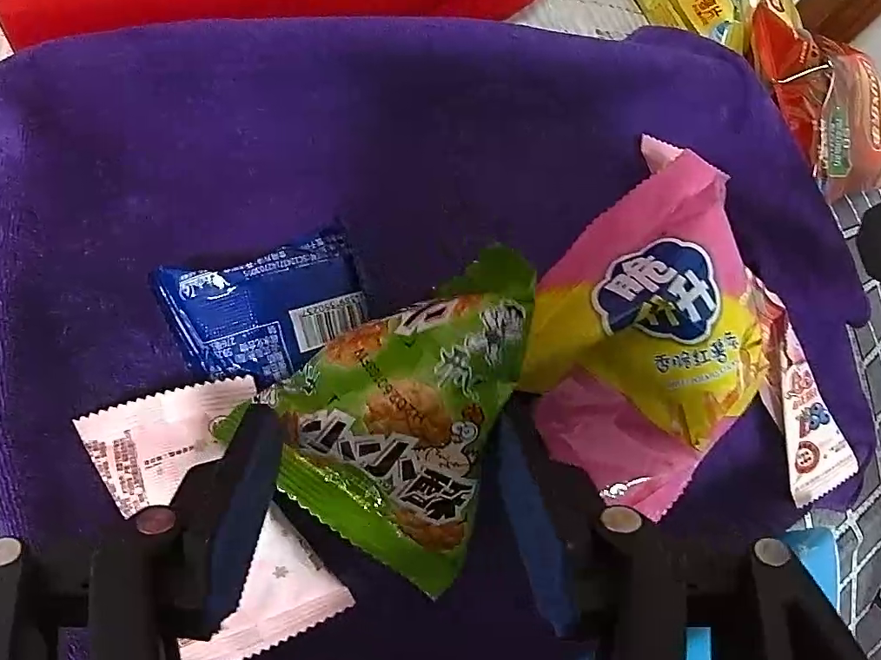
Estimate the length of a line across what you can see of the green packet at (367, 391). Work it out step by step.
Physical size ≈ 4.7 cm
Edges: (299, 371), (490, 429)
Apparent size = √((490 - 299)² + (429 - 371)²) = 200 px
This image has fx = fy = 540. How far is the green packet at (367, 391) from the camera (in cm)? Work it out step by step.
Distance = focal length × physical size / apparent size = 540 × 4.7 / 200 = 12.7 cm
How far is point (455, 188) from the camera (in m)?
0.184
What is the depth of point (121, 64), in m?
0.145
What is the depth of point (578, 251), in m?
0.156
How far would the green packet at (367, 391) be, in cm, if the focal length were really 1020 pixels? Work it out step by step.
Distance = focal length × physical size / apparent size = 1020 × 4.7 / 200 = 24.0 cm
